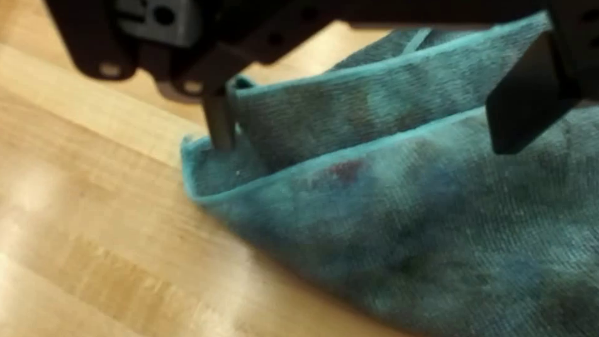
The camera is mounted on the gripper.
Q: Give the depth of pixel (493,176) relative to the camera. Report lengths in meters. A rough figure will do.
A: 0.18 metres
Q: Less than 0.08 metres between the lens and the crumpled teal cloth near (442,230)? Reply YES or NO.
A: NO
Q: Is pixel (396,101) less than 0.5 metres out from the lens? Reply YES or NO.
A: YES
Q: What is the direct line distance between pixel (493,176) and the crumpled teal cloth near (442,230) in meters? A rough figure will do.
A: 0.03 metres
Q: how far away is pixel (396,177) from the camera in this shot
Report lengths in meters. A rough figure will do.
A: 0.18 metres
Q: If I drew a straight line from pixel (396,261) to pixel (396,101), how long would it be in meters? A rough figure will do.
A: 0.06 metres
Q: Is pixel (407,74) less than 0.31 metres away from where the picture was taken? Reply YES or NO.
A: YES
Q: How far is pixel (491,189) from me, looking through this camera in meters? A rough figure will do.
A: 0.18 metres
